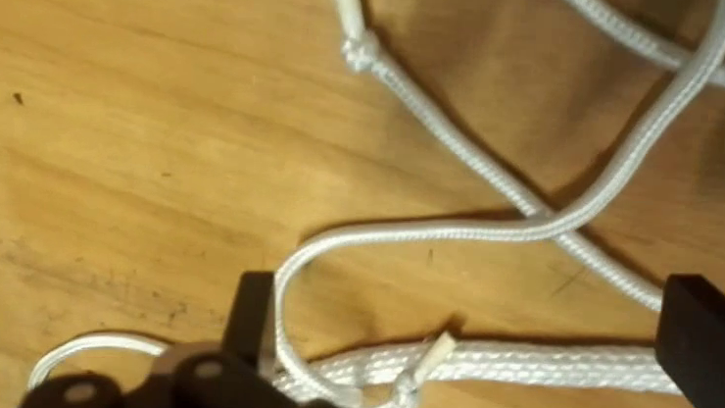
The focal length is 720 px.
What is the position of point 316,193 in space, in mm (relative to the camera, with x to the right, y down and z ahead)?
(-15, -3, 240)

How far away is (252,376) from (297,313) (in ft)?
0.531

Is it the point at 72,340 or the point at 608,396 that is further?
the point at 72,340

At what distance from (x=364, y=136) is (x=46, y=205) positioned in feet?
0.467

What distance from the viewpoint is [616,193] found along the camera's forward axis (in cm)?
20.8

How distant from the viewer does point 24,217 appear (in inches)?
11.44

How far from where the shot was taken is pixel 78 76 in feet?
0.797

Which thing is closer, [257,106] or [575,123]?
[575,123]

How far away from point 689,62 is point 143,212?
0.622ft

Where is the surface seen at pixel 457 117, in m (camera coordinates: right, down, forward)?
(0.027, -0.025, 0.210)

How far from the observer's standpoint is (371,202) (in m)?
0.235

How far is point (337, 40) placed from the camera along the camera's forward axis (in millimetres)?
208

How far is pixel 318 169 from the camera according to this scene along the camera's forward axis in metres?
0.234

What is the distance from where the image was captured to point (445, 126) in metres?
0.208

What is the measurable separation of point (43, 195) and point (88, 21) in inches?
3.33

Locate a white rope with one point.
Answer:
(468, 230)

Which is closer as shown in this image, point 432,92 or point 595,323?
point 432,92

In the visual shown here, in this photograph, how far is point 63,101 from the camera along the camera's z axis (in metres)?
0.251
